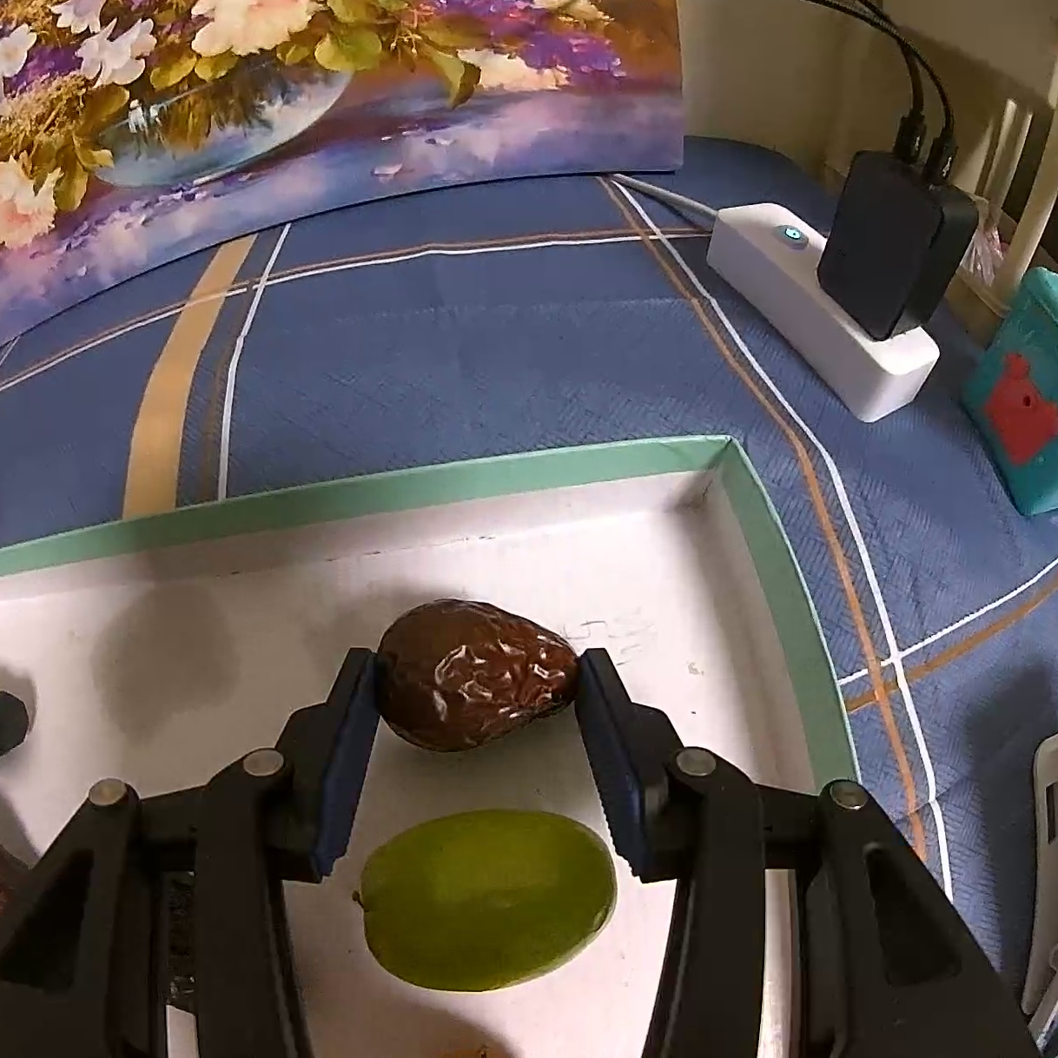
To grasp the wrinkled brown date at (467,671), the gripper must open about 4.1 cm.
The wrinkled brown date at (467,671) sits 10.2 cm from the camera.
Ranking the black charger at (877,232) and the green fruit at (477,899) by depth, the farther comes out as the black charger.
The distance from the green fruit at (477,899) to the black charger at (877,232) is 21.9 cm.
